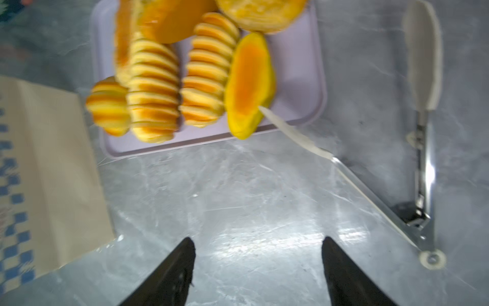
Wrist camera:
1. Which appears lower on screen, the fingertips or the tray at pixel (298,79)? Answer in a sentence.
In the image, the fingertips appear lower than the tray at pixel (298,79).
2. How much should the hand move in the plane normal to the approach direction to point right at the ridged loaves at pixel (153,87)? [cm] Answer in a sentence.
Move the gripper 13.4 cm left and 5.2 cm up.
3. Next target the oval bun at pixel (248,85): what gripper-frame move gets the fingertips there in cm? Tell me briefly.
0.6 cm left, 5.8 cm up and 15.4 cm forward.
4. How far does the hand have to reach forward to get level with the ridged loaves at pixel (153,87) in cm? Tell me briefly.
Looks like 17.7 cm.
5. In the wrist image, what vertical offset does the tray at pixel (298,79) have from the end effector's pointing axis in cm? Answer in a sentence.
Moving 6.1 cm up aligns it.
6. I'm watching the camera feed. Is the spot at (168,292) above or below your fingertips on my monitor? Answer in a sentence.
In the frame, the spot at (168,292) is below the fingertips.
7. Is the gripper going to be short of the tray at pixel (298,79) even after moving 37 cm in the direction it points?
nope
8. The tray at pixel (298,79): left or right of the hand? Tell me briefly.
From what I can see, right.
